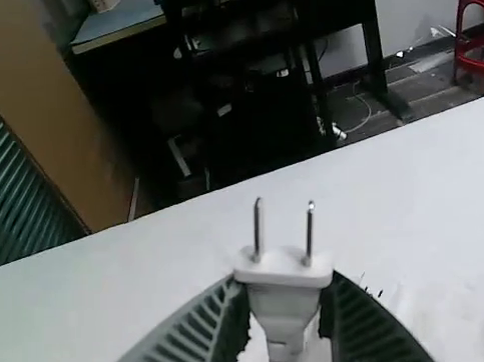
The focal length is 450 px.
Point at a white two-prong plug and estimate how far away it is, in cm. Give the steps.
Location: (286, 278)
Edge pixels: (235, 273), (319, 300)
Apparent size = sqrt((319 - 235)**2 + (300 - 273)**2) = 88 px
Physical size ~ 2.4 cm
Depth = focal length * physical size / apparent size = 450 * 2.4 / 88 = 12.3 cm
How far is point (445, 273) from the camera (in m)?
0.354
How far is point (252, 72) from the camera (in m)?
1.621
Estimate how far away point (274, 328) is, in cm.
12.7
